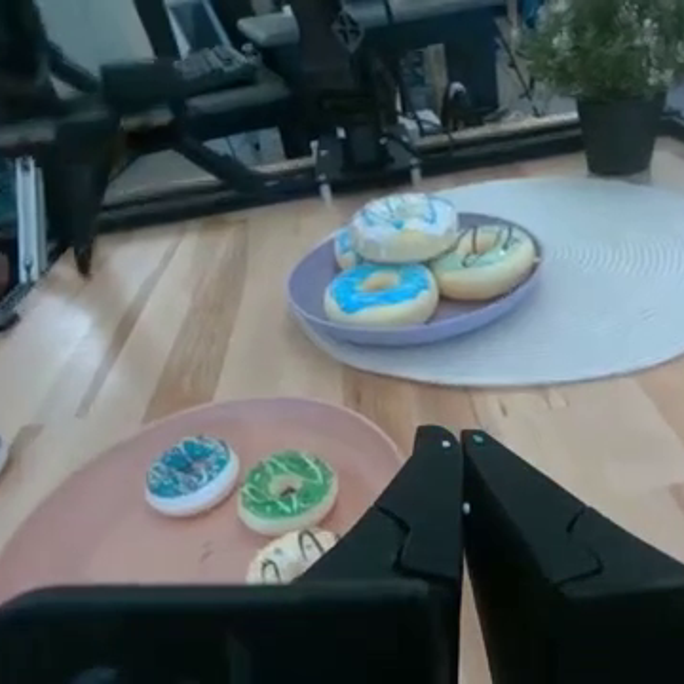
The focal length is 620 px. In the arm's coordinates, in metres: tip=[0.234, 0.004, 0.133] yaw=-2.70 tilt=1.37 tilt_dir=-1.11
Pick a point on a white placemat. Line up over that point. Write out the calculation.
White placemat: pixel (683, 285)
Spot straight below the gripper: below the image
Gap right in the image ≈ 0.180 m
Gap up in the image ≈ 0.312 m
Image right, in the arm's axes = (cos(yaw), sin(yaw)) = (cos(-2.70), sin(-2.70)) = (-0.904, -0.427)
Image up, in the arm's axes = (-sin(yaw), cos(yaw)) = (0.427, -0.904)
Move = gap right · image right + gap up · image up = 0.180 · (-0.904, -0.427) + 0.312 · (0.427, -0.904) = (-0.029, -0.359) m
Target = tip + move = (0.234, 0.004) + (-0.029, -0.359) = (0.205, -0.355) m
Distance to move = √((-0.029)² + (-0.359)²) = 0.360 m
Lined up before moving (within 0.02 m)? 0.360 ≥ 0.02, so no
